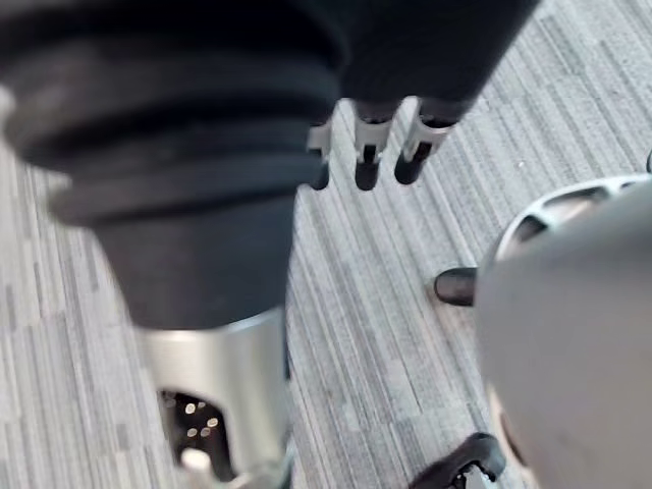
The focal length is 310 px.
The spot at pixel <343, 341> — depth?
56.3 cm or so.
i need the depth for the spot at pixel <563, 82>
Somewhere near 50.5 cm.
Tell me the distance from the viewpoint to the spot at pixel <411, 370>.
Around 52.5 cm.
